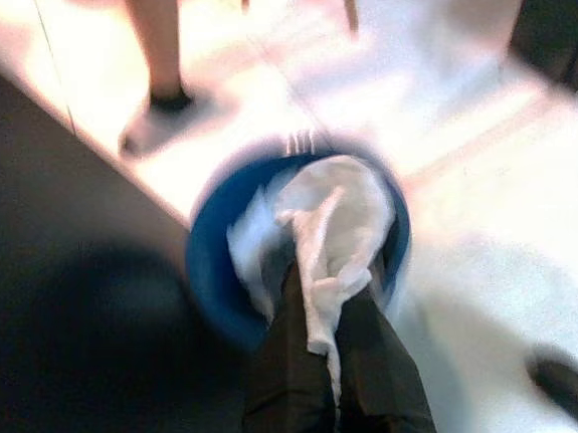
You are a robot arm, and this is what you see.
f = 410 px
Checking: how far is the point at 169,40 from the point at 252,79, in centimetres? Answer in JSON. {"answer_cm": 23.1}
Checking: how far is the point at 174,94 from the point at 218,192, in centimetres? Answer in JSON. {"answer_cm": 54.1}
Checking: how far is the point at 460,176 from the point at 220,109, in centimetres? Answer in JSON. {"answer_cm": 58.4}
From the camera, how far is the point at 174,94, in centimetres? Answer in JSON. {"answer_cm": 99.7}
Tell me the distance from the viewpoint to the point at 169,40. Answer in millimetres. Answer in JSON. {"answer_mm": 868}
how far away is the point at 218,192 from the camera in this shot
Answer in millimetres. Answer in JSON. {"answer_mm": 560}
